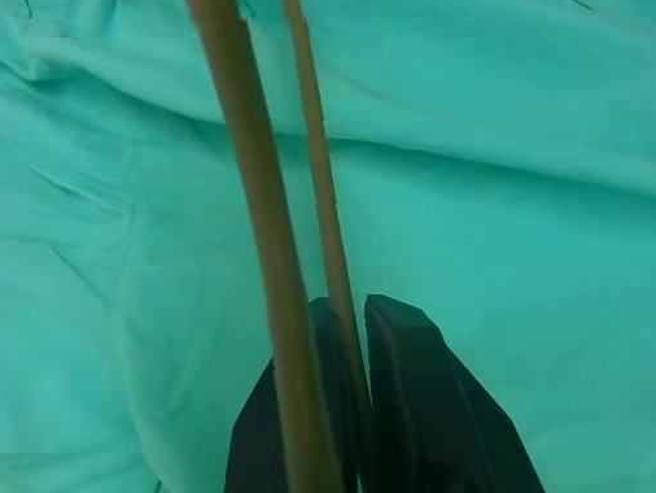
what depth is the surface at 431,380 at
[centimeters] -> It's 7.0 cm away.
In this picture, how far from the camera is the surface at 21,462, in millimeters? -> I'd estimate 153 mm.
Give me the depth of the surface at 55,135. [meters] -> The depth is 0.186 m.
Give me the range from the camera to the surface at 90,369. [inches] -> About 6.2 in.
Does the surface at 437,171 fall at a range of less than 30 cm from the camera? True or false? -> True
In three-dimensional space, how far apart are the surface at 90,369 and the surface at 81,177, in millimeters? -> Looks like 69 mm.
